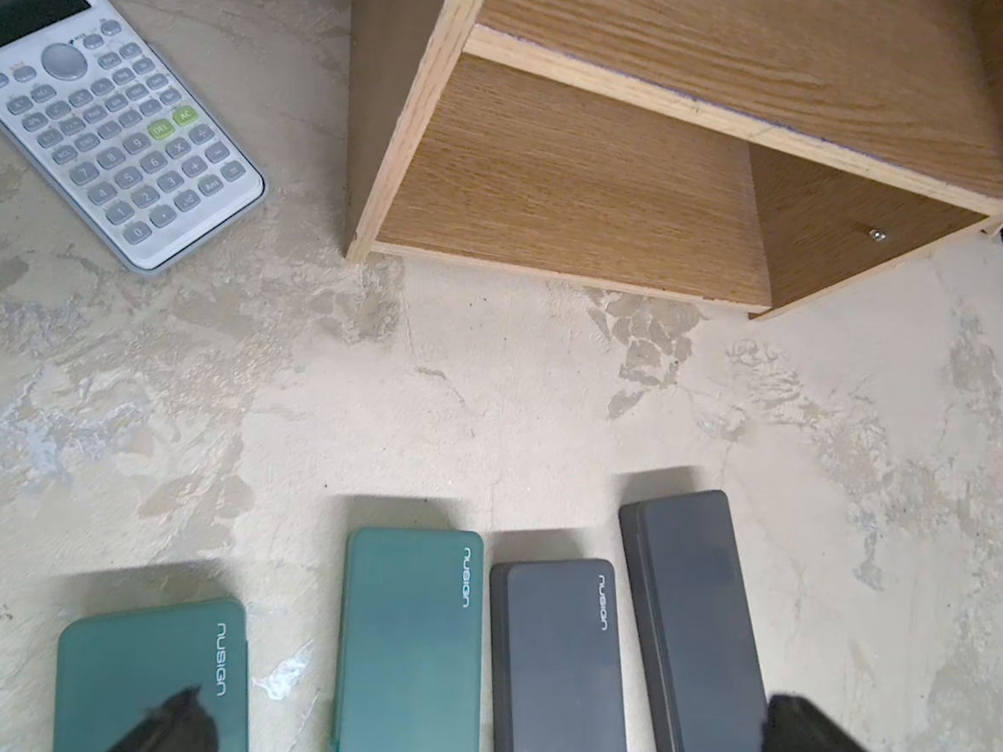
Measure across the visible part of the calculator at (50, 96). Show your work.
Physical size ≈ 8.1 cm
Endpoints: (7, 136), (129, 25)
Size in the image = √((129 − 7)² + (136 − 25)²) = 165 px
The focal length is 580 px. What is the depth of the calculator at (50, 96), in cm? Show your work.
Depth = focal length × physical size ÷ size in the image = 580 × 8.1 ÷ 165 = 28.5 cm
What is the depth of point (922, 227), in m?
0.33
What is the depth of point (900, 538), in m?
0.46
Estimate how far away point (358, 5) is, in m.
0.34
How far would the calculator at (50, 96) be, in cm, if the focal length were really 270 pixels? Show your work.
Depth = focal length × physical size ÷ size in the image = 270 × 8.1 ÷ 165 = 13.3 cm
